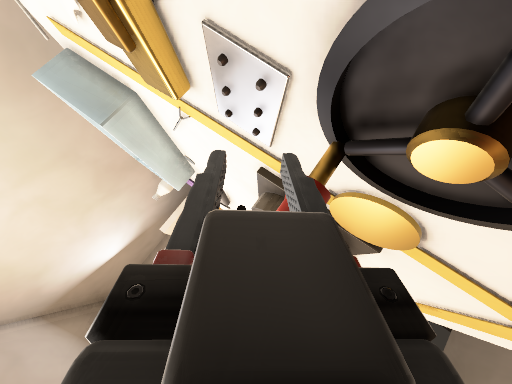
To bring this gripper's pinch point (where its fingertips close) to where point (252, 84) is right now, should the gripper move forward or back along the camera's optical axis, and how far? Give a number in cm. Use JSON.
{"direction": "forward", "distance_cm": 5.9}

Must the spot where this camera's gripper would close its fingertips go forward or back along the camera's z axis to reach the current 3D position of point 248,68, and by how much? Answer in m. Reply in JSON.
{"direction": "forward", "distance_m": 0.043}

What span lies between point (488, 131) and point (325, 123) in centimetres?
9.7

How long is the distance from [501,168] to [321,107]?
10.8cm

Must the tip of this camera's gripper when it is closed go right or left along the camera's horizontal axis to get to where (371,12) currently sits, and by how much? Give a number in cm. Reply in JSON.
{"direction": "right", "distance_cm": 5.5}

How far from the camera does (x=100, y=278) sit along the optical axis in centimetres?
232.8

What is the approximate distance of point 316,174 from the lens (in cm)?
17.6

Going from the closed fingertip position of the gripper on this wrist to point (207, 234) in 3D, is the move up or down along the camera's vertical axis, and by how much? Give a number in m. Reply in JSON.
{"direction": "down", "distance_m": 0.032}

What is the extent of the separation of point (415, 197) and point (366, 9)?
0.155 m

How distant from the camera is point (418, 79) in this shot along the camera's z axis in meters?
0.121

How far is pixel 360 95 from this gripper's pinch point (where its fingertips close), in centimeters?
8.9

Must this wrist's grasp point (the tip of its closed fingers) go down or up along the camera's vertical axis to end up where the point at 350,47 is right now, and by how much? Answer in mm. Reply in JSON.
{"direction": "up", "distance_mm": 55}

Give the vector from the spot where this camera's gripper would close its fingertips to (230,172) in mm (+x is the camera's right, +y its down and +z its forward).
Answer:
(-71, -32, 450)

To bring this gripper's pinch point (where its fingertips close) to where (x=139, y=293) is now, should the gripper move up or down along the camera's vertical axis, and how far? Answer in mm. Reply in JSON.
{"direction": "down", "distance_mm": 49}

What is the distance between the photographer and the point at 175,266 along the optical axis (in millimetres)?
62

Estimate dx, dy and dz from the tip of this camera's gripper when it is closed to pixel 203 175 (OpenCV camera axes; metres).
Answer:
(-0.029, 0.014, -0.041)

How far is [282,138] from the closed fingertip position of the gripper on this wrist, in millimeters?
137

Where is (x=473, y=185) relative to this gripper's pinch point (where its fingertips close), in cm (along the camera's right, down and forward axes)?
(15.8, 1.9, -1.3)

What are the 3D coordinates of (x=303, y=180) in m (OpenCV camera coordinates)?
(0.028, -0.007, 0.128)

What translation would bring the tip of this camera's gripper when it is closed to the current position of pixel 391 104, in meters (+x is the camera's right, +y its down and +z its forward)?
(0.092, -0.034, -0.024)
